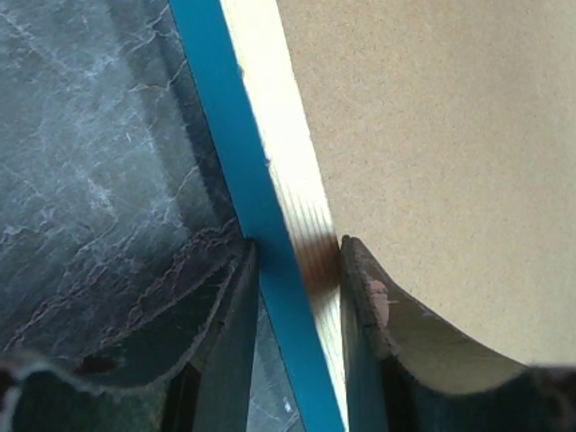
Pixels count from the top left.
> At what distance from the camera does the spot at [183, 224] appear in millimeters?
140
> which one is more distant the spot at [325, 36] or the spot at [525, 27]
spot at [525, 27]
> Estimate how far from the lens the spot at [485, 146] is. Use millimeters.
201
